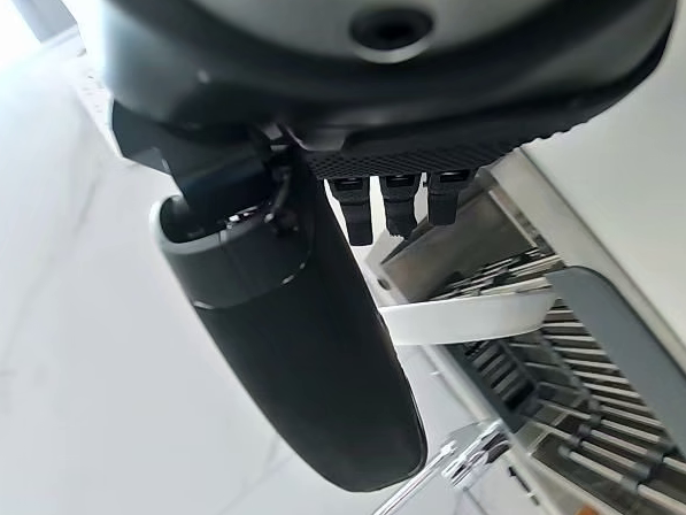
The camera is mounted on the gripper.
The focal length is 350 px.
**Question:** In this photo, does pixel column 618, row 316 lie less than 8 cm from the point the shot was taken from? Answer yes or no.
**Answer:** No.

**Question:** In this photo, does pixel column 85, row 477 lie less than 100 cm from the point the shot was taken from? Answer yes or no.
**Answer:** Yes.

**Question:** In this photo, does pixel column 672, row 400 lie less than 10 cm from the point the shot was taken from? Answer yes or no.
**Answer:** No.

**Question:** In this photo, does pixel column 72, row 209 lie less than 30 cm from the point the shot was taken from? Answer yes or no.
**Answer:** No.

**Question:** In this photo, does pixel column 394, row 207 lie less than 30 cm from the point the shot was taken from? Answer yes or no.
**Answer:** Yes.

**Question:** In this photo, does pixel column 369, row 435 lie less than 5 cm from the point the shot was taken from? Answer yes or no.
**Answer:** No.

